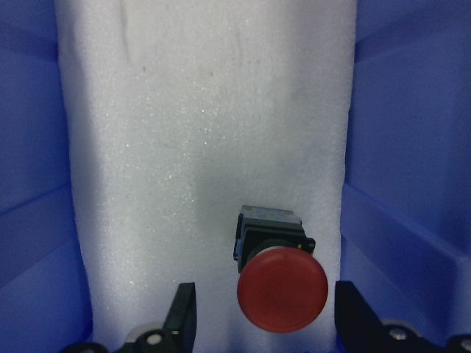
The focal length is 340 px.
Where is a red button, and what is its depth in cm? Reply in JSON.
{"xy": [282, 288], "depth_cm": 13.8}
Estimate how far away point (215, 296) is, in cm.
22.2
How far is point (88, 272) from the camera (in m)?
0.216
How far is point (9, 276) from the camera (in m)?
0.153
